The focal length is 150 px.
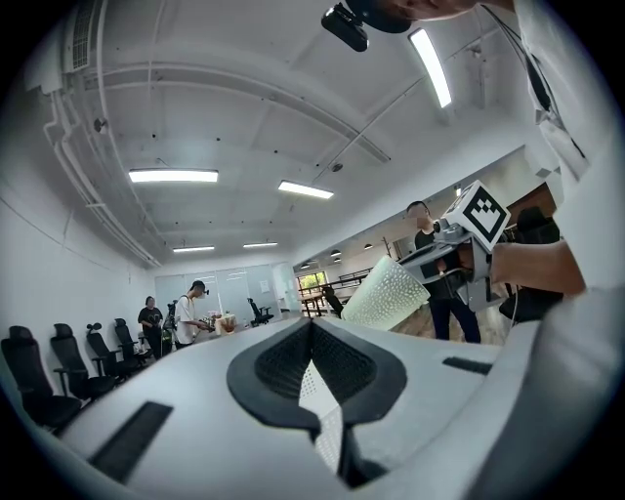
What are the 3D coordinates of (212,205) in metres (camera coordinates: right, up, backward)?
(-2.522, 1.078, -3.252)

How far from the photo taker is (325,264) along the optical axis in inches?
238.26

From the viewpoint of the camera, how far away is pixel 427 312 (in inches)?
85.00

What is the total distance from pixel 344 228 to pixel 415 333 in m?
3.158

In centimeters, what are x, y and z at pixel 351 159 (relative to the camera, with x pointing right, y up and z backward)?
(85.8, 194.9, -291.0)

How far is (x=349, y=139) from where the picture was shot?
221.6cm

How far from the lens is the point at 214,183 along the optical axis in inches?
102.40

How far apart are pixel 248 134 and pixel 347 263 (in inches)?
204.51

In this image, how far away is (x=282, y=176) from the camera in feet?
10.107

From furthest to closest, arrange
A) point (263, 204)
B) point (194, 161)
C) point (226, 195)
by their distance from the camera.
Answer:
point (263, 204) > point (226, 195) > point (194, 161)

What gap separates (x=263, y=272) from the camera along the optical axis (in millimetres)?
5434

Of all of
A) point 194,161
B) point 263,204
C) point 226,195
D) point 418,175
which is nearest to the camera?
point 194,161

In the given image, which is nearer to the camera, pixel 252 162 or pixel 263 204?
pixel 252 162

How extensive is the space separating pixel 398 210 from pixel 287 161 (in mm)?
2630

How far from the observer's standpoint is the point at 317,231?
5.047m

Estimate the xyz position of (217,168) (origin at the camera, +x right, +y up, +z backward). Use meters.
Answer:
(-1.777, 1.497, -2.295)

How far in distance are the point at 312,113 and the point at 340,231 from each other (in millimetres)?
3167

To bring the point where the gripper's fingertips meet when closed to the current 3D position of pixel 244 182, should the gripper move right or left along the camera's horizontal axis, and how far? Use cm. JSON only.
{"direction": "left", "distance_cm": 147.7}

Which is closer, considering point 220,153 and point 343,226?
point 220,153

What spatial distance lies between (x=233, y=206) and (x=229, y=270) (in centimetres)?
242.6

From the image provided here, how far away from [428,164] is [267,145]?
3.184 metres

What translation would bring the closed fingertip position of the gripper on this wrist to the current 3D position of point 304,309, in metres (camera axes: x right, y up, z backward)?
(-0.298, -2.207, -5.101)

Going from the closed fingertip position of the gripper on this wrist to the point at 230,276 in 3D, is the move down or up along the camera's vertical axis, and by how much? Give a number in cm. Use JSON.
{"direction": "down", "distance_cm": 96.6}

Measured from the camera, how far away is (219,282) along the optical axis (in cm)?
449.8

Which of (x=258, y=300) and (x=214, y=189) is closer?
(x=214, y=189)

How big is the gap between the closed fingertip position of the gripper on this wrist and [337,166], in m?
2.398

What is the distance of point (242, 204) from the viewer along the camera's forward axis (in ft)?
11.977
